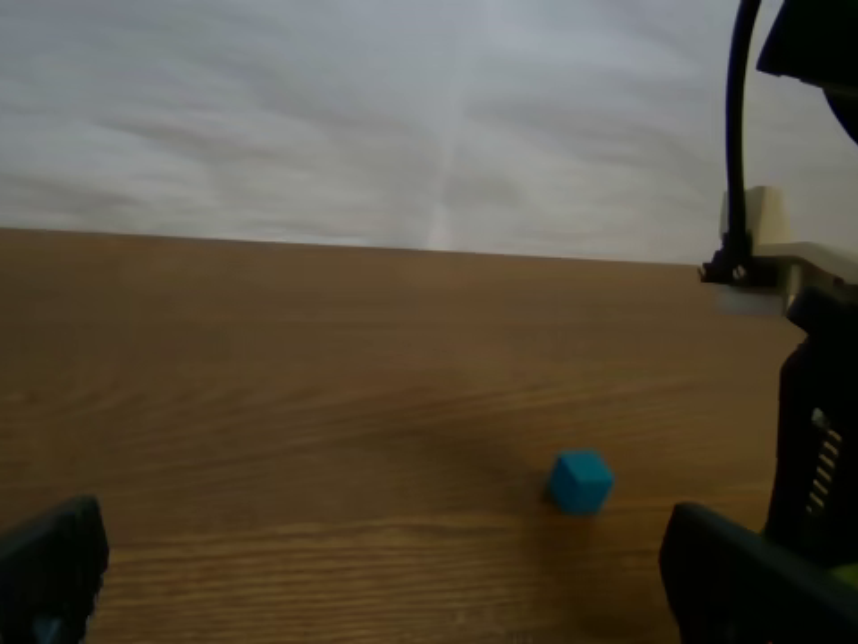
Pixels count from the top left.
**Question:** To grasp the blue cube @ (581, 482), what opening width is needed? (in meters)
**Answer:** 0.039 meters

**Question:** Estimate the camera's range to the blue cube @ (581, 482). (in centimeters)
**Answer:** 34.7 centimeters

